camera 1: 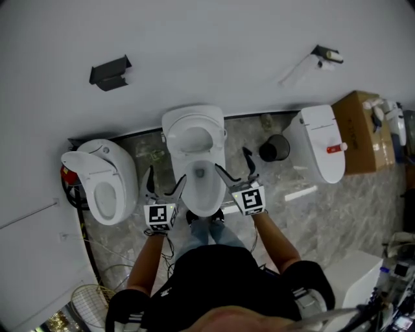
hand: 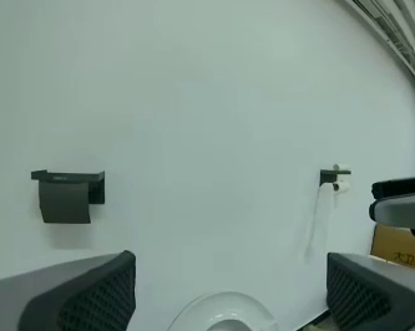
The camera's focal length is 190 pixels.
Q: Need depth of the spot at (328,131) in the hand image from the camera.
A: 35.4 in
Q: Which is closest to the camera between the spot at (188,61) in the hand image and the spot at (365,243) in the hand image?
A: the spot at (188,61) in the hand image
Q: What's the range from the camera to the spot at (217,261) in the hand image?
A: 26.3 in
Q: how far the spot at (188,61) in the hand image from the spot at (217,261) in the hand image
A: 29.4 in
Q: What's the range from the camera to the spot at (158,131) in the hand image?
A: 23.2 in
